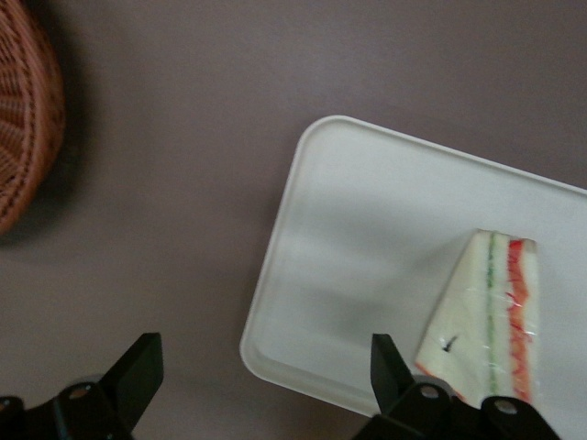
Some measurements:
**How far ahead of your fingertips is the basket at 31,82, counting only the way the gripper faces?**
Still 0.135 m.

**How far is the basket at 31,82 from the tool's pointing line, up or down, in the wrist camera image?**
Just 0.141 m up.

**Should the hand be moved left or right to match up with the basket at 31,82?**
My answer: left.

